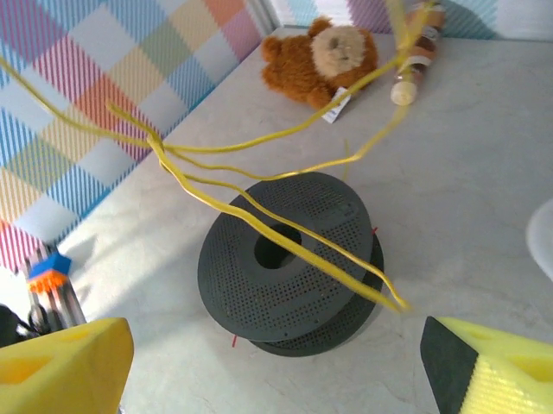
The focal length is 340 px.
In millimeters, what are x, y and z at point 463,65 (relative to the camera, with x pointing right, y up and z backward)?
(273, 205, -480)

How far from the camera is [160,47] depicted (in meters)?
0.713

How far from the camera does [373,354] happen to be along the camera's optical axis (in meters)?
0.323

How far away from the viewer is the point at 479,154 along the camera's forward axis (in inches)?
15.37

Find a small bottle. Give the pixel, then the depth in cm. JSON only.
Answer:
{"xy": [408, 74], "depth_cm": 47.0}

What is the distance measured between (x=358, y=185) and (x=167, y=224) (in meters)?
0.323

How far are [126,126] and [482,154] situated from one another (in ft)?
2.195

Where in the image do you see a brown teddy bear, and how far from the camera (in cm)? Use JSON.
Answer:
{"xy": [320, 54], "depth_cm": 50.7}

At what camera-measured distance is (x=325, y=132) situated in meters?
0.529

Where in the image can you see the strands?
(286, 242)

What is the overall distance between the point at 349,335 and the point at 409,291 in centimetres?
7.6

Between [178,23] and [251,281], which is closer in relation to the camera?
[251,281]

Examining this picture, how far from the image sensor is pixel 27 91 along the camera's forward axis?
1.977ft

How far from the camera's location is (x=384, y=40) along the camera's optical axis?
1.955ft

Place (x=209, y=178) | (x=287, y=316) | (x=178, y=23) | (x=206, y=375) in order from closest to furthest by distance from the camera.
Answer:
(x=287, y=316)
(x=206, y=375)
(x=209, y=178)
(x=178, y=23)

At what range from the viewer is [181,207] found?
0.582 metres

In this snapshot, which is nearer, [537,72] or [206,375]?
[206,375]

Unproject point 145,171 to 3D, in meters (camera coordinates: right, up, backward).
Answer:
(-0.264, 0.077, -0.706)

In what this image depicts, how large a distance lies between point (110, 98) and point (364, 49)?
1.667 feet

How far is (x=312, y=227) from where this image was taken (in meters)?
0.354
